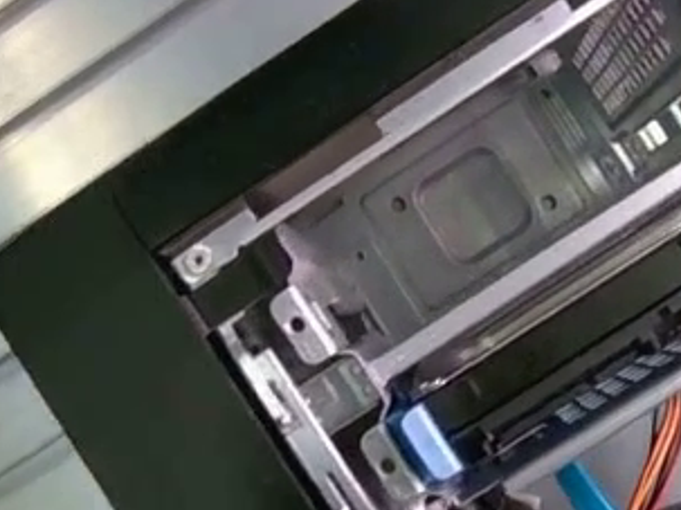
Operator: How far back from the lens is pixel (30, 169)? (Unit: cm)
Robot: 36.7 centimetres
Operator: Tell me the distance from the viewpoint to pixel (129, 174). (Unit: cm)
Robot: 18.2 centimetres
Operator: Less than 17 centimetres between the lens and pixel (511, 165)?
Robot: No
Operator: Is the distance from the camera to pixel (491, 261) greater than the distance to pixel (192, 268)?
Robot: Yes
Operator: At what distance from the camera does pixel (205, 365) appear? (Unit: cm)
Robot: 18.0 centimetres
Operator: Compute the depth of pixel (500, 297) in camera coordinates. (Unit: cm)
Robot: 19.3 centimetres
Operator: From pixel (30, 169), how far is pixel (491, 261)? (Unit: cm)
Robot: 18.9 centimetres
